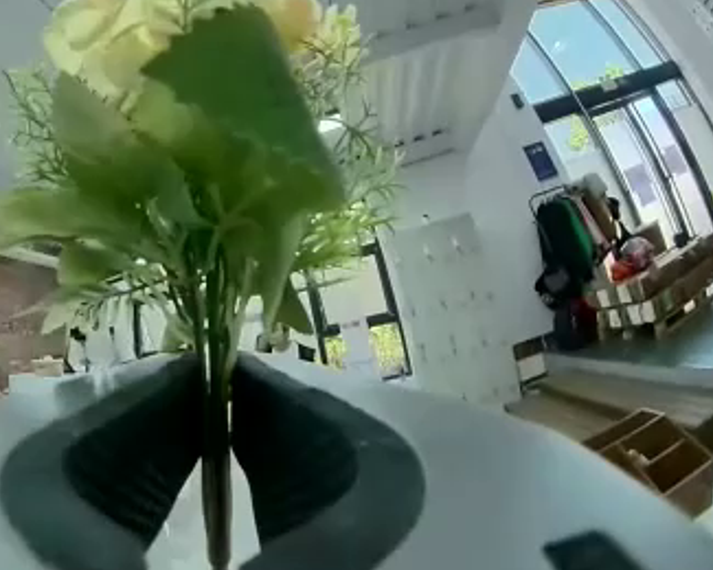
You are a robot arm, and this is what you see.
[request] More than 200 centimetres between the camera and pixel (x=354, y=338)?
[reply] Yep
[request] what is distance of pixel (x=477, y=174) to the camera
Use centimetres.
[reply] 385.6 centimetres
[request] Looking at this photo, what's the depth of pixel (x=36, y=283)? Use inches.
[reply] 123.8 inches
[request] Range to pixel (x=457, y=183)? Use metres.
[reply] 3.859 metres
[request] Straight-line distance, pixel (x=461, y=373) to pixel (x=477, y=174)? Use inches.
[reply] 83.9 inches
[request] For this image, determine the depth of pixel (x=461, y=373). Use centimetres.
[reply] 321.4 centimetres
